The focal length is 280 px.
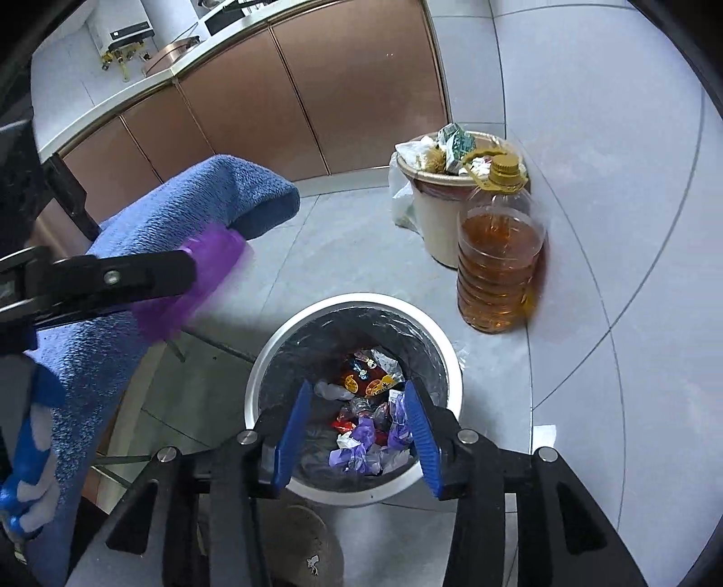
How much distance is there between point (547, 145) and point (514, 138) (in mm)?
224

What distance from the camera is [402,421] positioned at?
14.86 inches

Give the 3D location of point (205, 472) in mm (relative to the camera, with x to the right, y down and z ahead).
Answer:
(-45, 47, 64)

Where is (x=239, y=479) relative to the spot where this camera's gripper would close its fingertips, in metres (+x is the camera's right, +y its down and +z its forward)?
(-0.031, 0.006, -0.072)

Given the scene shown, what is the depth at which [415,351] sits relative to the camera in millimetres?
358

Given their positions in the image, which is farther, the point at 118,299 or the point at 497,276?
the point at 497,276

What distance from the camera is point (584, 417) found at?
226 mm

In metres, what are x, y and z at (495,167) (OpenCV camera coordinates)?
(0.194, -0.206, 0.316)

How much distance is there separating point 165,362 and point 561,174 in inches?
44.09

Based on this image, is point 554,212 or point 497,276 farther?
point 497,276

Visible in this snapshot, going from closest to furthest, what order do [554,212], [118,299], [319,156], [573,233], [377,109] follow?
[118,299]
[573,233]
[554,212]
[377,109]
[319,156]

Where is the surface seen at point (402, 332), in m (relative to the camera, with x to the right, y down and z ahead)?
(0.057, 0.022, 0.345)

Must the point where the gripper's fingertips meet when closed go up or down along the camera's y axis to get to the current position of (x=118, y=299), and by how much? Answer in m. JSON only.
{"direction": "up", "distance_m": 0.042}

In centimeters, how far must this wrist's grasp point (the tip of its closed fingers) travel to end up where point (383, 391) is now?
30.1

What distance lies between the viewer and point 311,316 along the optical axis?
359 millimetres

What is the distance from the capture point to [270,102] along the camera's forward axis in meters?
0.713

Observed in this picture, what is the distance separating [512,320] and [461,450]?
53.3cm

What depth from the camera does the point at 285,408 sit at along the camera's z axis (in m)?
0.094

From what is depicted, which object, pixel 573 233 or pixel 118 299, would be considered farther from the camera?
pixel 573 233

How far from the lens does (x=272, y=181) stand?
1.095ft

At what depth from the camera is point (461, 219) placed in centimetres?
42.9

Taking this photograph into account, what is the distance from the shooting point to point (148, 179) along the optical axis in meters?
0.654

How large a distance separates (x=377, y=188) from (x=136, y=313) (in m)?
1.003

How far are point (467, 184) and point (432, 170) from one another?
0.136m

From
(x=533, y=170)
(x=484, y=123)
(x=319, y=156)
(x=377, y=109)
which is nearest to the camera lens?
(x=533, y=170)

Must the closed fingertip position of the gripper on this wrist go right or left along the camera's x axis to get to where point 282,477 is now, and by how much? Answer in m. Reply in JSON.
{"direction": "left", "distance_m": 0.022}

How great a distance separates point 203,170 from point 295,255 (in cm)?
59.7
